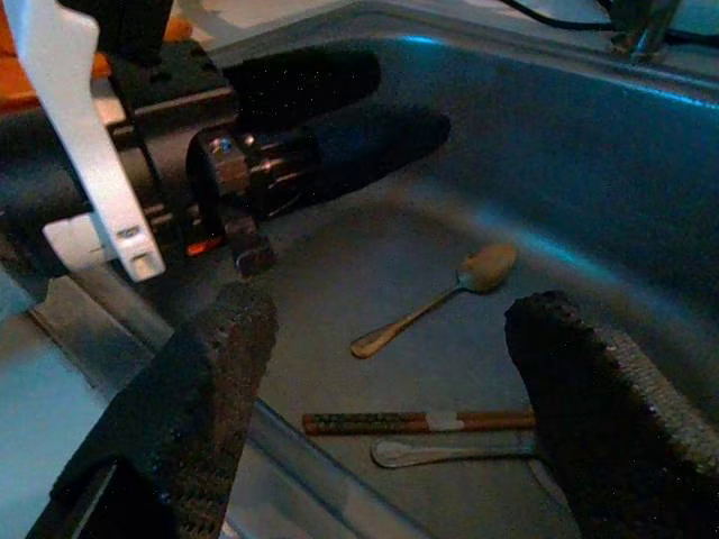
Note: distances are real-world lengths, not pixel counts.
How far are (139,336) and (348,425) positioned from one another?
0.674 ft

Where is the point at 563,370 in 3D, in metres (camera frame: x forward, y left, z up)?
(0.082, -0.038, -0.019)

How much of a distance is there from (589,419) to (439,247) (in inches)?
15.24

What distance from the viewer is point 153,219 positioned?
118mm

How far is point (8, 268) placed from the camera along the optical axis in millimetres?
119

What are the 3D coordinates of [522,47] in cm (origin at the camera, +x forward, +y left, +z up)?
(38.1, -14.0, 18.4)

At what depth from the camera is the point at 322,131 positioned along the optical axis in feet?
0.46

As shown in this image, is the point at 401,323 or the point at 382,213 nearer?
the point at 401,323

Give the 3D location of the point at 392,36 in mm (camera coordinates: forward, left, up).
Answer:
(415, -32, 210)

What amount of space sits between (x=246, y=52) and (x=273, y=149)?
0.960 feet

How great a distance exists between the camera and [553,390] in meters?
0.09

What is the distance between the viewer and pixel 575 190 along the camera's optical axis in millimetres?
397

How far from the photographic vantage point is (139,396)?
63 millimetres

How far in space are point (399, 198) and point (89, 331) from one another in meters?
0.37

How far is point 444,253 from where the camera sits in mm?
453

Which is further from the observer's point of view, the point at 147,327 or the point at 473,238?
the point at 473,238

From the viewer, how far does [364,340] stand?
387 mm

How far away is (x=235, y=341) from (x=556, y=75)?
375mm

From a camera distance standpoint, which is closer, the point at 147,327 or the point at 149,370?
the point at 149,370

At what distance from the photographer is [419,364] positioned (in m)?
0.37

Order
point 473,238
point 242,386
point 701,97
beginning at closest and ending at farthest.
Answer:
1. point 242,386
2. point 701,97
3. point 473,238

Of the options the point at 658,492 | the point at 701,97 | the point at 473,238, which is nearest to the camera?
the point at 658,492

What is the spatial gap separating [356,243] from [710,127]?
0.30m
